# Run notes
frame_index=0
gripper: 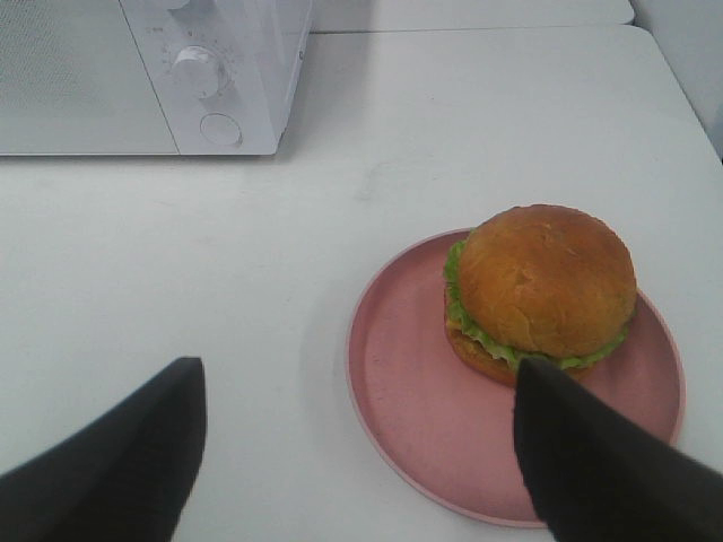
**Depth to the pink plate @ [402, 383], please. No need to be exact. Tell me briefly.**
Approximately 0.38 meters.

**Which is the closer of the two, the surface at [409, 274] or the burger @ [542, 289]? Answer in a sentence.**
The burger @ [542, 289] is nearer the lens.

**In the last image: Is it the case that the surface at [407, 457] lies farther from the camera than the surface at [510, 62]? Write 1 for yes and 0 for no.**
0

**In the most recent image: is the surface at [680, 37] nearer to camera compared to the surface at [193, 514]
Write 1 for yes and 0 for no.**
0

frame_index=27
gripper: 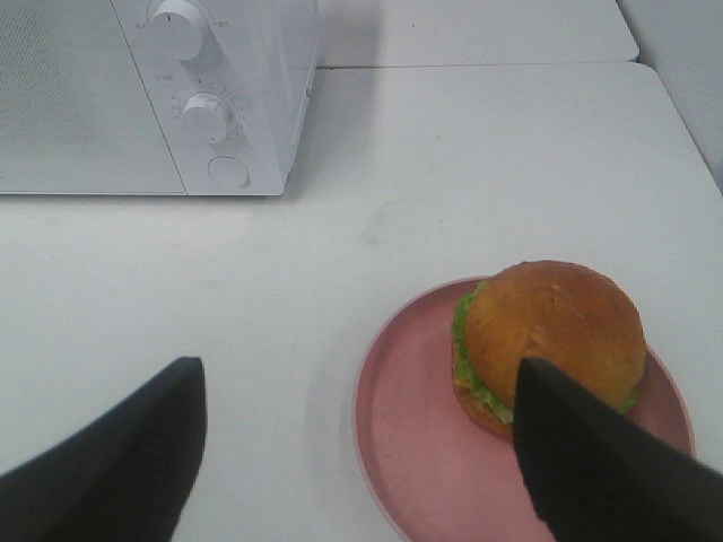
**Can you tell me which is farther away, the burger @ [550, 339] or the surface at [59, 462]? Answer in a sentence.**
That would be the burger @ [550, 339].

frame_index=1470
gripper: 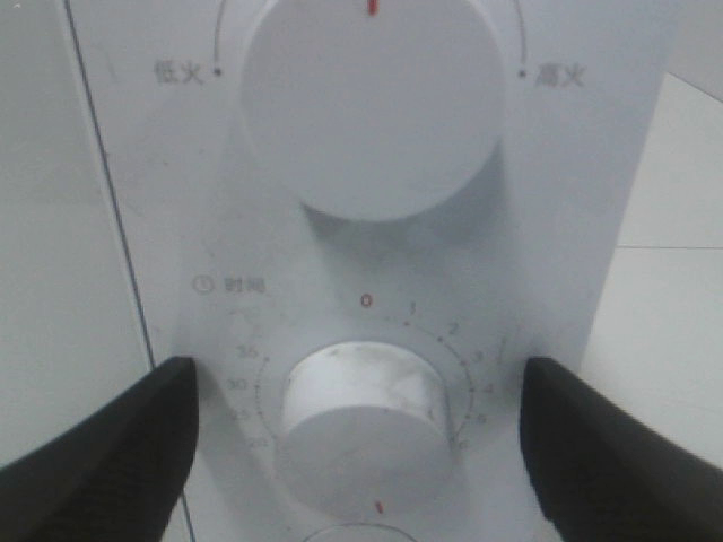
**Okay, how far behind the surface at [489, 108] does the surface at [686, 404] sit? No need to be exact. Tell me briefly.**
Around 0.20 meters deeper.

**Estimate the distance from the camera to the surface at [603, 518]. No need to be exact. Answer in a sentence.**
The camera is 0.09 meters from the surface at [603, 518].

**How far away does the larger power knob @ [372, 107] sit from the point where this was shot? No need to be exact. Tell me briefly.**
Around 0.08 meters.

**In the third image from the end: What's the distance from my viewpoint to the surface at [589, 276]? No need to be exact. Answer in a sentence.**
Its depth is about 0.33 meters.

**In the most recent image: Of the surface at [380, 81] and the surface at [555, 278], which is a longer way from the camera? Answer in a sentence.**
The surface at [555, 278] is further.

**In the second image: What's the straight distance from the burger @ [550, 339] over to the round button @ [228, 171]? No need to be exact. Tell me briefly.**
Roughly 0.32 meters in a straight line.

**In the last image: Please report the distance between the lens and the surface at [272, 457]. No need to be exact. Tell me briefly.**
Estimated at 0.14 meters.

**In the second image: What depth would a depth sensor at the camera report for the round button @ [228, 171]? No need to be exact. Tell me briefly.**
Somewhere near 0.50 meters.

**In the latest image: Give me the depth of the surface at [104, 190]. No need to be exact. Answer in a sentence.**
It's about 0.10 meters away.

